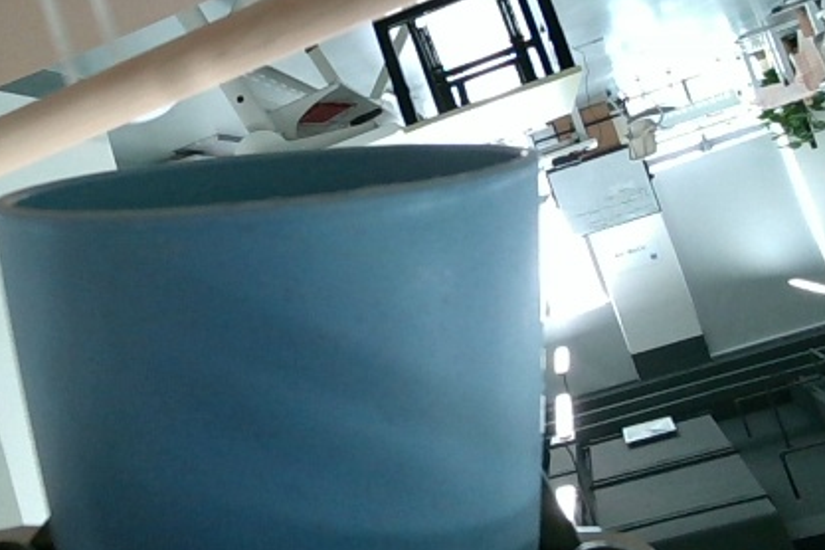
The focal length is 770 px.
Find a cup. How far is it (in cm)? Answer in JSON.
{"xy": [279, 386], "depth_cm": 7.8}
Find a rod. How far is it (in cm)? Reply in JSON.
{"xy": [327, 12], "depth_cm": 16.3}
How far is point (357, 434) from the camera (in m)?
0.081
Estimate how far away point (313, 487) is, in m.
0.081
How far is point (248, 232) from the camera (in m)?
0.074
